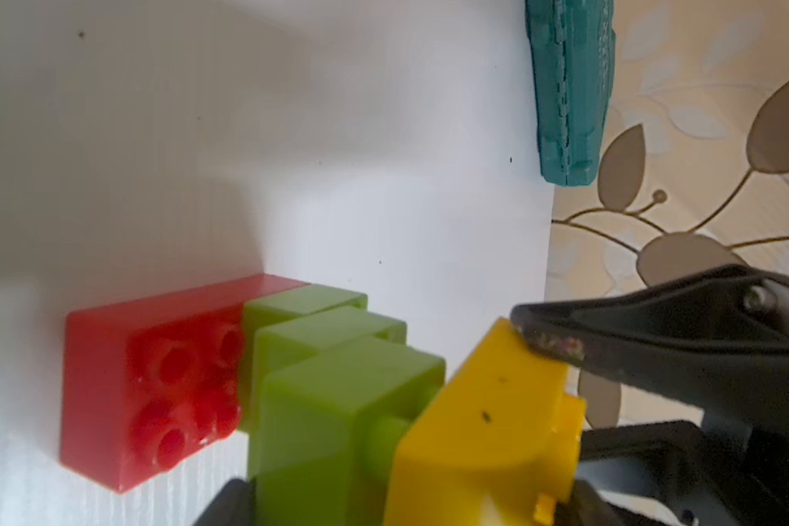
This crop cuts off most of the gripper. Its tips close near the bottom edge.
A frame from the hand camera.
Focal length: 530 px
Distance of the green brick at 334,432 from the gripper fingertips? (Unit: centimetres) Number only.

2.6

